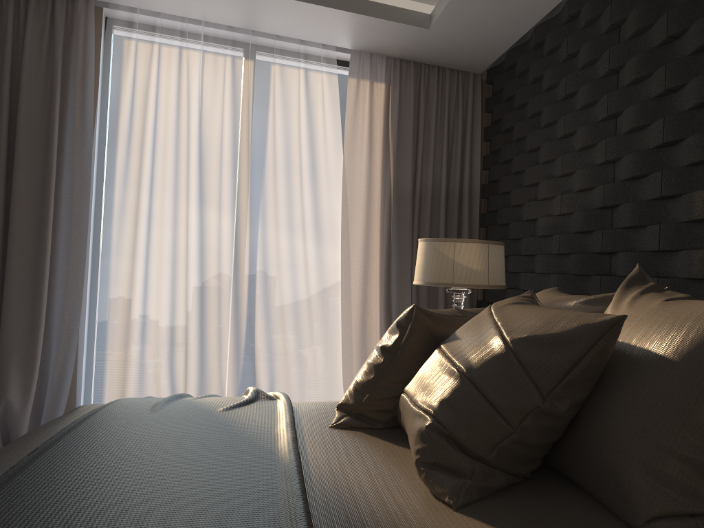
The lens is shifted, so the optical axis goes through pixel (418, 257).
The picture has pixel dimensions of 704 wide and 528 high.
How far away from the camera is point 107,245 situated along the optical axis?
3.42m

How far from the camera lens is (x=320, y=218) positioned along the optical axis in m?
3.89

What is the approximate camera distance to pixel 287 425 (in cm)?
162

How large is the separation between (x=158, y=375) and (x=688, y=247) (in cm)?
293

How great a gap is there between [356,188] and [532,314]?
8.98 feet

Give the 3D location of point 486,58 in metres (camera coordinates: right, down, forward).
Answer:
(0.45, -1.32, 3.99)

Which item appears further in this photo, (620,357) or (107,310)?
(107,310)

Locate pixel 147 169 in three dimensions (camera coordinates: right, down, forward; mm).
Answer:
(-1585, -518, 3539)

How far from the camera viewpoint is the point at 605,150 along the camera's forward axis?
8.65ft

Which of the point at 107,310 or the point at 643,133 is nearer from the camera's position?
the point at 643,133

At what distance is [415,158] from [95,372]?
236 centimetres

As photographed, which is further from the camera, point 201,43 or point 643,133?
point 201,43

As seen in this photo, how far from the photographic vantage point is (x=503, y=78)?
3.92m

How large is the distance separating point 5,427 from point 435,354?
106 inches

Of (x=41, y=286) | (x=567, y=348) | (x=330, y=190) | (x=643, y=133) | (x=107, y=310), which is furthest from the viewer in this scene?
(x=330, y=190)

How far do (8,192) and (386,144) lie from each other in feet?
7.08

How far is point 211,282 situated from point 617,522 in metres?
2.94

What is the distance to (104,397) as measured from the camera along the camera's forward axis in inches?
134

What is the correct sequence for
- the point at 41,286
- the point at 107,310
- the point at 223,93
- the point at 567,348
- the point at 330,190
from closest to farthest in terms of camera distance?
1. the point at 567,348
2. the point at 41,286
3. the point at 107,310
4. the point at 223,93
5. the point at 330,190

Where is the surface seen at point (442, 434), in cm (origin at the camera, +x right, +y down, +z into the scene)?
(5, 37, 128)

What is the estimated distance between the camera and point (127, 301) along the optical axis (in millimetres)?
3440

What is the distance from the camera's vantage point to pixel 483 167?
4168 millimetres

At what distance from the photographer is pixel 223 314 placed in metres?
3.70
